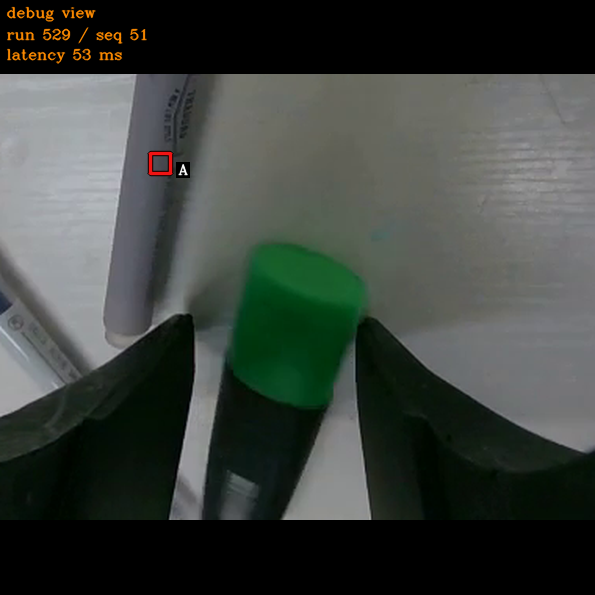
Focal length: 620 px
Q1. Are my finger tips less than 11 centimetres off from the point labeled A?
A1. Yes.

